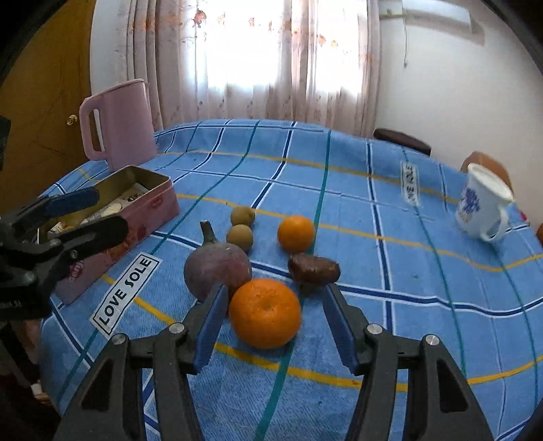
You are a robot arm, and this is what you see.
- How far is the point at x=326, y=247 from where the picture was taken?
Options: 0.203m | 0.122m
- 0.203m
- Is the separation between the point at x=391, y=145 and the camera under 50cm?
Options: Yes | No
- Yes
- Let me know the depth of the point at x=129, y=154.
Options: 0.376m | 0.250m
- 0.376m
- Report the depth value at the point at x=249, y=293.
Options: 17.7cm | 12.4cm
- 12.4cm
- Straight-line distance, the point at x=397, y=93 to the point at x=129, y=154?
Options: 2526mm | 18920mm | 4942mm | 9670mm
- 2526mm
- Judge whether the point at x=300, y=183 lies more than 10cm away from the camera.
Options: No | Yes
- Yes
